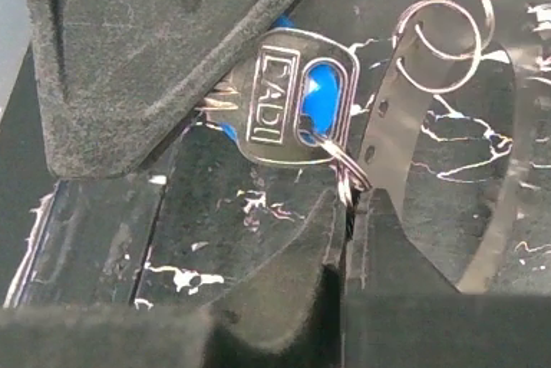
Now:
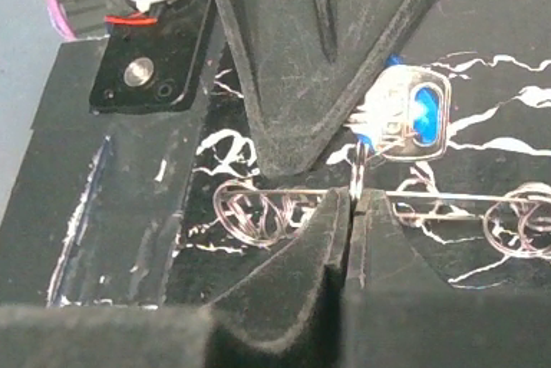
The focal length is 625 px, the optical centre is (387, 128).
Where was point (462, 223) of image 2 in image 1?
[457, 124]
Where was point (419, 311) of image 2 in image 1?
on the gripper
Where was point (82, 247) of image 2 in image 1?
hidden
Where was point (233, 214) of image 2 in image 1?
hidden
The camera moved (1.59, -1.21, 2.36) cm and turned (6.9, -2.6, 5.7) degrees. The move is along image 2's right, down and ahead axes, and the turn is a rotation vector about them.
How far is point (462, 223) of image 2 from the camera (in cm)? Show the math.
Match in image 1: (457, 124)
Lens distortion: small
Without the rotation = (457, 124) rotated by (-6.9, 2.6, -5.7) degrees = (489, 191)
Disparity in y = 191 − 223 = -32 px
Pixels from centre = 191 − 128 = 63 px
Depth = (focal length × move down − pixels from centre × move ahead) / disparity = (625 × (-1.21) − 63 × 2.36) / (-32) = (-756.25 − 148.68) / (-32) = -904.93 / (-32) = 28.3 cm
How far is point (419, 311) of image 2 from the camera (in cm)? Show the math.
Match in image 1: it moves with the camera, so can't triangulate
Depth by eye ≈ 3.3 cm
